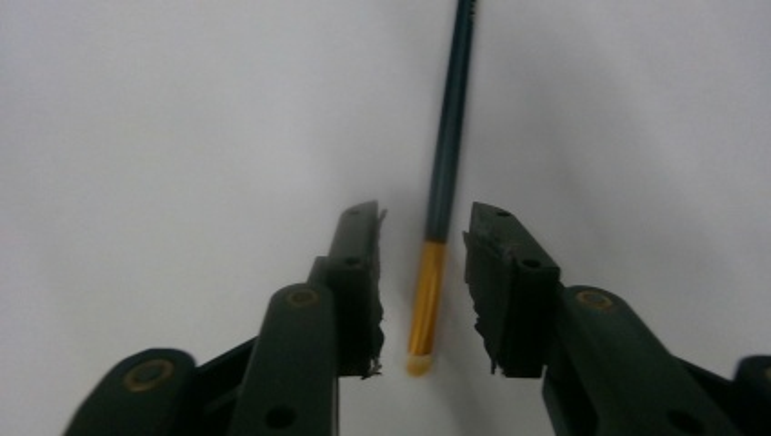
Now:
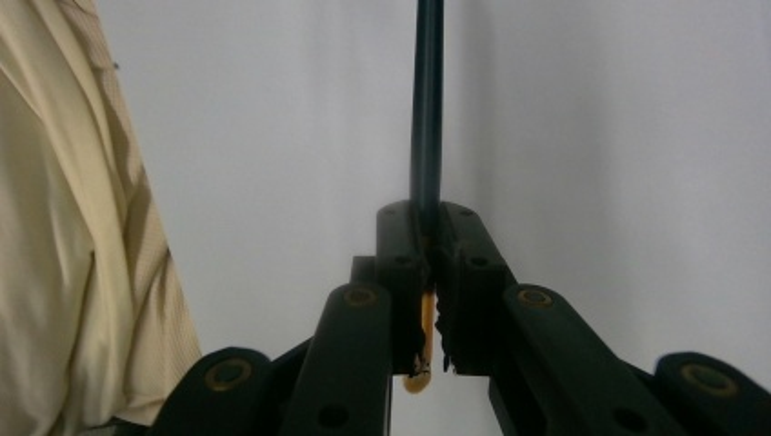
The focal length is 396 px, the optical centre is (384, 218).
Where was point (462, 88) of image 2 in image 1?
[309, 132]
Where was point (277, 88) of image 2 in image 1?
[73, 203]
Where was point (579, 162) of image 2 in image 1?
[494, 182]
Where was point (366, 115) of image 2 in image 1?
[195, 204]
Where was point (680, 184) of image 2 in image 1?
[640, 170]
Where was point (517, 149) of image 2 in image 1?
[406, 190]
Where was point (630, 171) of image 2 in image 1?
[566, 174]
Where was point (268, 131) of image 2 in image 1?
[76, 262]
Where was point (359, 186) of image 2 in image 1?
[213, 299]
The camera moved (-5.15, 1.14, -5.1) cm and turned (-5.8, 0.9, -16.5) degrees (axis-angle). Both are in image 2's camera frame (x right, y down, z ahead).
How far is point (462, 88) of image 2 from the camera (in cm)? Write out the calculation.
Same point in image 1: (309, 132)
Lens distortion: small
With the camera's turn undone = (309, 132) rotated by (5.8, -0.9, 16.5) degrees = (335, 70)
Shift in x = 335 - 462 = -127 px
Pixels from centre = 335 - 384 = -49 px
Depth = (focal length · move right - pixels from centre · move ahead) / shift = (396 · (-5.15) - (-49) · (-5.1)) / (-127) = (-2039.4 - 249.9) / (-127) = -2289.3 / (-127) = 18.0 cm
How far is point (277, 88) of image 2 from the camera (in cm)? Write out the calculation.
Same point in image 1: (73, 203)
Lens distortion: small
With the camera's turn undone = (73, 203) rotated by (5.8, -0.9, 16.5) degrees = (80, 71)
Shift in x = 80 - 277 = -197 px
Pixels from centre = 80 - 384 = -304 px
Depth = (focal length · move right - pixels from centre · move ahead) / shift = (396 · (-5.15) - (-304) · (-5.1)) / (-197) = (-2039.4 - 1550.4) / (-197) = -3589.8 / (-197) = 18.2 cm
